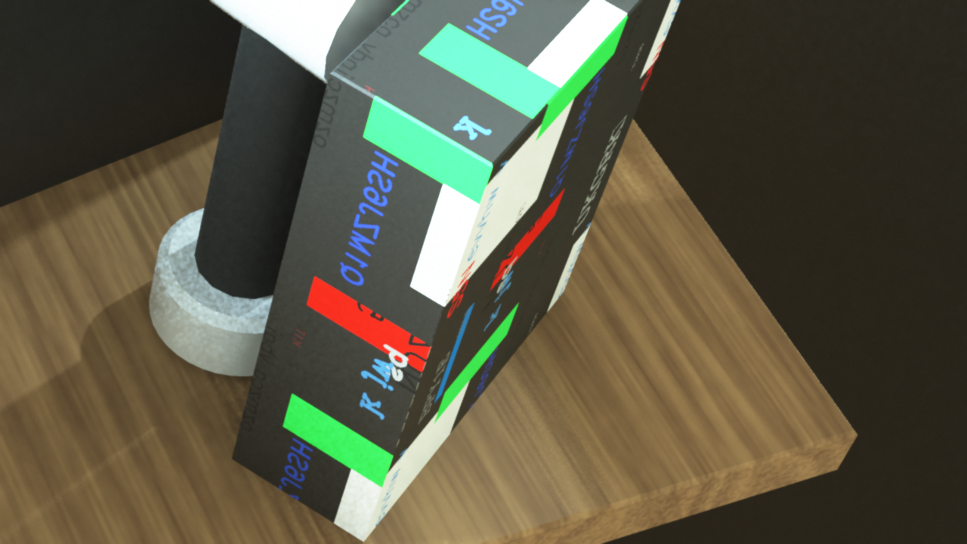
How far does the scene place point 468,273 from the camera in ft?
2.424

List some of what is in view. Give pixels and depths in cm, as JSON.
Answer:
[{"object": "box", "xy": [435, 232], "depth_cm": 71.3}]

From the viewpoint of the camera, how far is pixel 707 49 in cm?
154.0

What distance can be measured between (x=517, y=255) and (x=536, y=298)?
92 mm

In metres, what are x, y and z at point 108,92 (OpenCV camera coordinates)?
(-0.156, -0.074, 0.896)

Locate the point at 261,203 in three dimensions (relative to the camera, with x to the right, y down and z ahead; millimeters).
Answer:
(-84, -26, 815)

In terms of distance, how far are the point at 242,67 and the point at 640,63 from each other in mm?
152

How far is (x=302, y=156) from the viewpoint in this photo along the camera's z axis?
801 millimetres

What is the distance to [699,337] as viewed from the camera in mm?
948

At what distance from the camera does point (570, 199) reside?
839 millimetres

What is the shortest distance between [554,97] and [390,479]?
0.587 feet

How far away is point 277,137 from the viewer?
2.590 ft

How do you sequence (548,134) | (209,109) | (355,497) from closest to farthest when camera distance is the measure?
(548,134), (355,497), (209,109)

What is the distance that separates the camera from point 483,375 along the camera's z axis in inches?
34.45

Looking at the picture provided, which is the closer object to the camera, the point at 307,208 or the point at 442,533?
the point at 307,208

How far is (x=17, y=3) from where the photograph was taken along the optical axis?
81.8 cm

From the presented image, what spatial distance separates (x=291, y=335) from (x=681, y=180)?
854mm

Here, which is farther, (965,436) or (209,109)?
(965,436)
